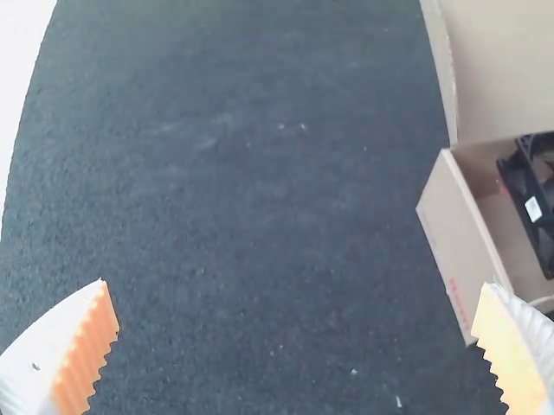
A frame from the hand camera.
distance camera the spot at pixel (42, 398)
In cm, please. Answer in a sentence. The camera is separated from the spot at pixel (42, 398) by 7.8 centimetres.
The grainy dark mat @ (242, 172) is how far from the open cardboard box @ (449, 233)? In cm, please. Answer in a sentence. The straight-line distance between the open cardboard box @ (449, 233) and the grainy dark mat @ (242, 172) is 18.3 centimetres.
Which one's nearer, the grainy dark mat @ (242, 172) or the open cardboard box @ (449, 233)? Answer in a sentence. In the depth comparison of the grainy dark mat @ (242, 172) and the open cardboard box @ (449, 233), the closer one is the open cardboard box.
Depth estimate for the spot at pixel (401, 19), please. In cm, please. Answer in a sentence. The spot at pixel (401, 19) appears at a camera distance of 53.1 centimetres.
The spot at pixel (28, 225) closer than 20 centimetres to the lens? No.
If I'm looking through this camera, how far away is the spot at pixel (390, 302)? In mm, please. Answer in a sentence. The depth of the spot at pixel (390, 302) is 358 millimetres.
